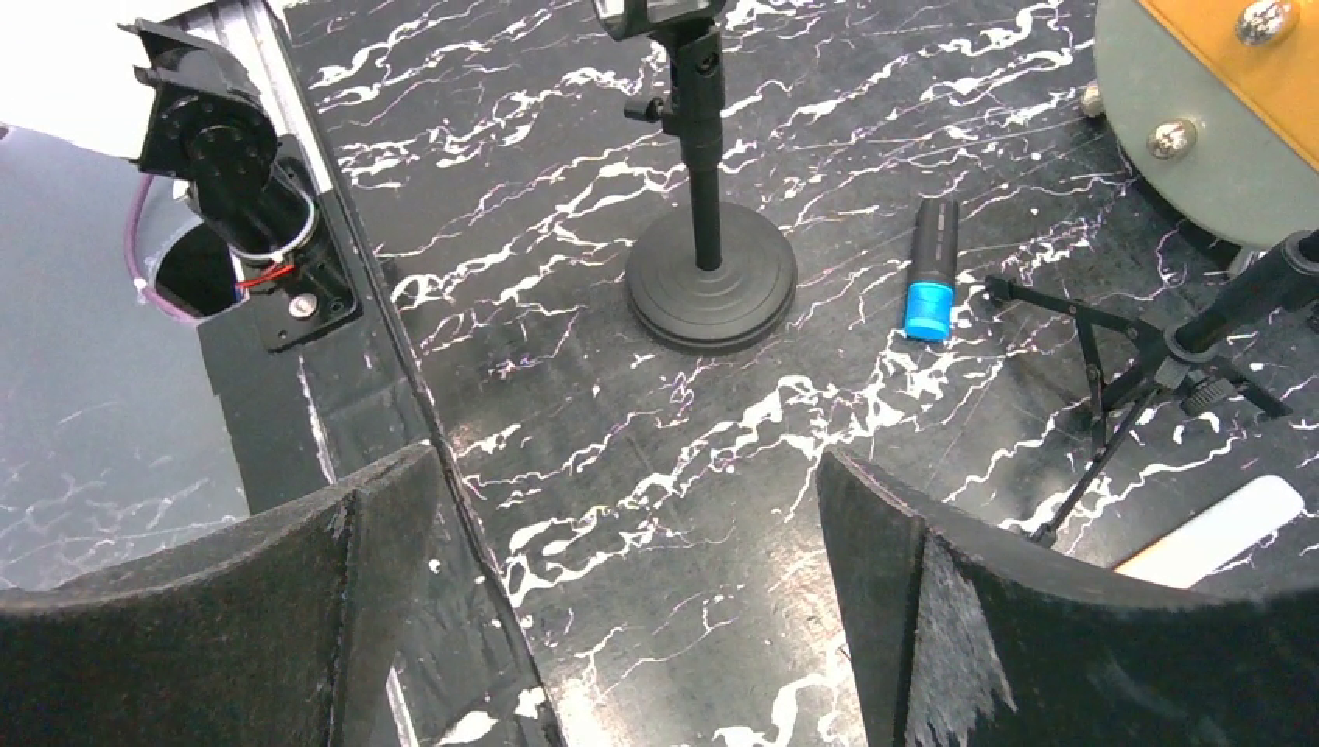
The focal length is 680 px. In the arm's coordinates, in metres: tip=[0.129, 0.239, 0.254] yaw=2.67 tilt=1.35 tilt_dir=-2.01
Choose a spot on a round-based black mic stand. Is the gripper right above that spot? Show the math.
Round-based black mic stand: at (711, 263)
Going straight down, the gripper lands at: (695, 617)
Gap right in the image ~ 0.018 m
Gap up in the image ~ 0.206 m
Image right, in the arm's axes = (cos(yaw), sin(yaw)) = (cos(2.67), sin(2.67)) = (-0.891, 0.454)
Image up, in the arm's axes = (-sin(yaw), cos(yaw)) = (-0.454, -0.891)
Move = gap right * image right + gap up * image up = 0.018 * (-0.891, 0.454) + 0.206 * (-0.454, -0.891) = (-0.110, -0.175) m
New position = tip + move = (0.129, 0.239) + (-0.110, -0.175) = (0.019, 0.064) m
Distance to move = sqrt((-0.110)**2 + (-0.175)**2) = 0.207 m
Lined up (within 0.02 m)? 0.207 >= 0.02, so no
